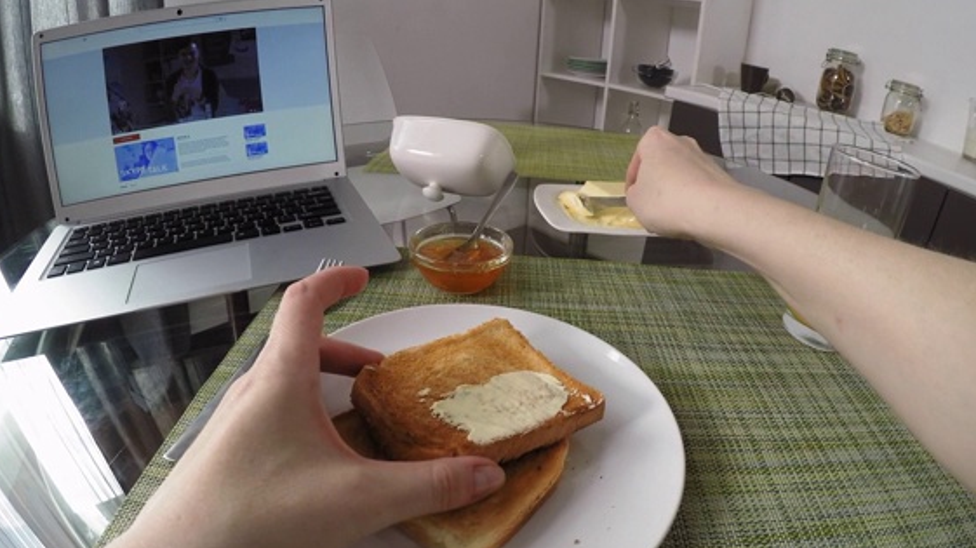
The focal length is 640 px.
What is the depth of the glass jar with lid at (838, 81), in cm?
218.2
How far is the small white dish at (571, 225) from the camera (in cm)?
100.3
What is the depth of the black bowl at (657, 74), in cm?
269.3
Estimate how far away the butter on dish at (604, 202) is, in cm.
100.1
